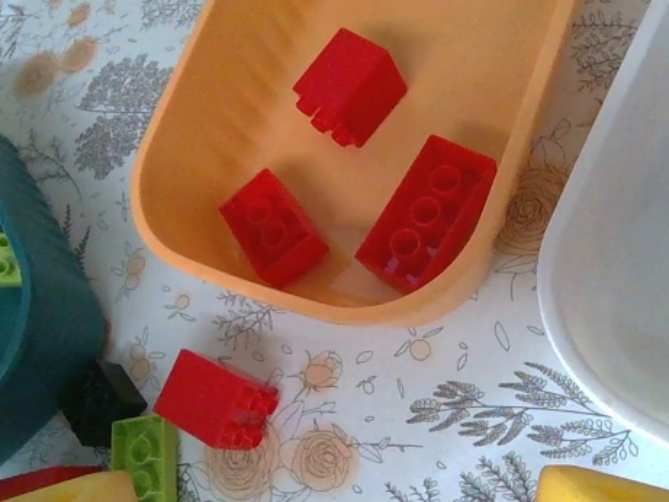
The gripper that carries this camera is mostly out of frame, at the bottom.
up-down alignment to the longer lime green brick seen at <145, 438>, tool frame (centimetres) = 11.3 down
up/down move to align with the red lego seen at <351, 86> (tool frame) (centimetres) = 4.4 up
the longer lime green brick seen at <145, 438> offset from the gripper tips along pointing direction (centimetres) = 14.7
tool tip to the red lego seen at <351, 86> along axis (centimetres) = 20.1
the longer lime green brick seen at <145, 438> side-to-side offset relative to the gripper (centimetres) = 8.9 left
